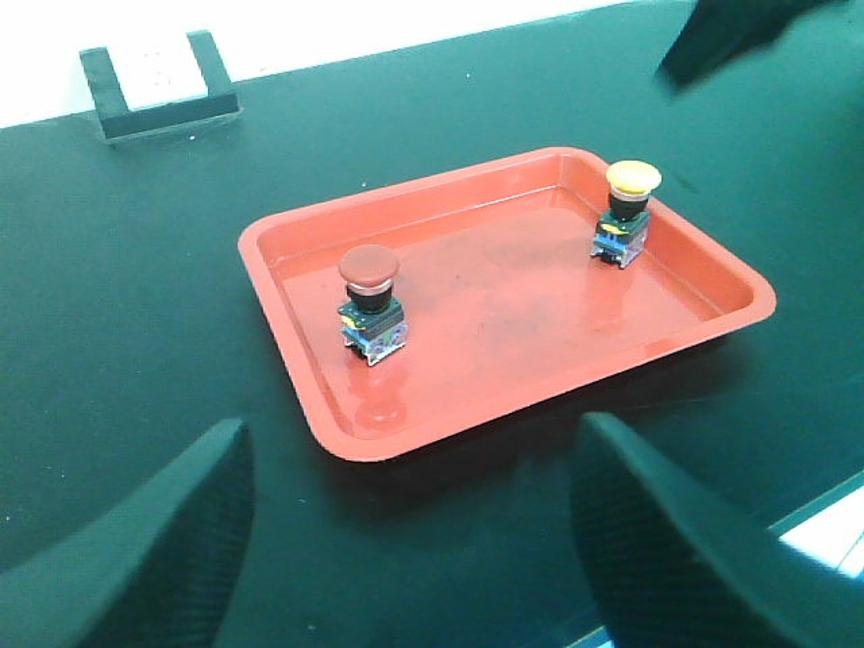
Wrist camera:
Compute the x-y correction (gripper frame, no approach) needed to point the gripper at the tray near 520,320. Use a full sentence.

To center the tray near 520,320 on the tool axis, the gripper moves 8.0 centimetres to the right and 12.4 centimetres down.

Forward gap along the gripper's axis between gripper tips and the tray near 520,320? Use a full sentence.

To be level with the tray near 520,320, the gripper must still advance 34.4 centimetres.

